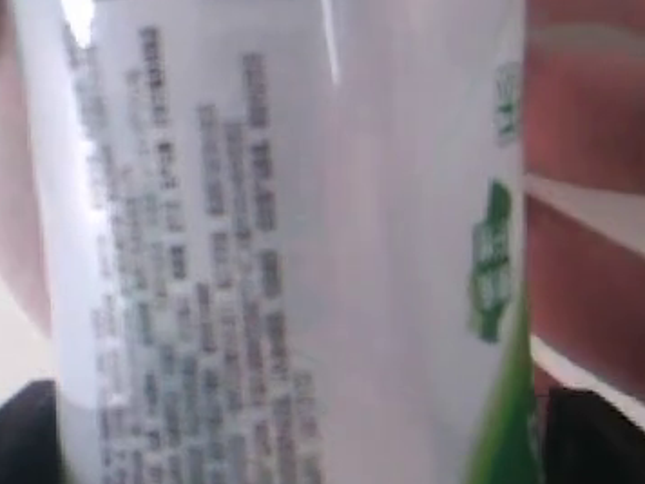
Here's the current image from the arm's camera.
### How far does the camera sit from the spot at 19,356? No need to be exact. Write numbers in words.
Sixteen inches

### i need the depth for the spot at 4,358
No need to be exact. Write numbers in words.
Sixteen inches

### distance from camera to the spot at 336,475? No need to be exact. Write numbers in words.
Three inches

